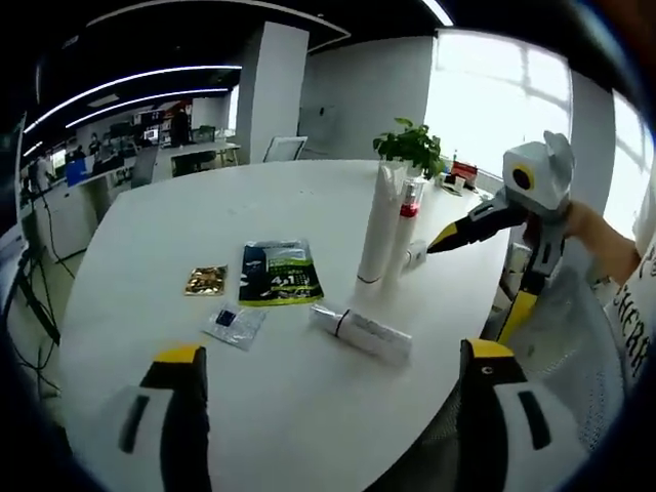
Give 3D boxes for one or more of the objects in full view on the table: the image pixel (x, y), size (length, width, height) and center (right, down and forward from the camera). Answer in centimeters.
white plastic tube: [394, 346]; [12.8, 2.8, 2.9]; [3.6, 10.0, 22.7] cm

